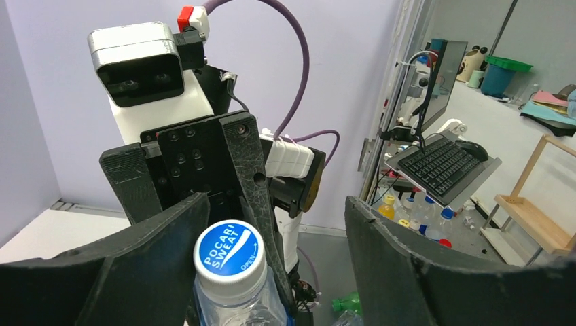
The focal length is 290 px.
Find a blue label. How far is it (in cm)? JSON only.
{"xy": [229, 244], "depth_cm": 12.2}
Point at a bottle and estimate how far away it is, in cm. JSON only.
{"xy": [234, 285], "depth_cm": 11.4}
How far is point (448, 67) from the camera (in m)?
0.669
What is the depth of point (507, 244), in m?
2.217
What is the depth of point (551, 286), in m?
0.037
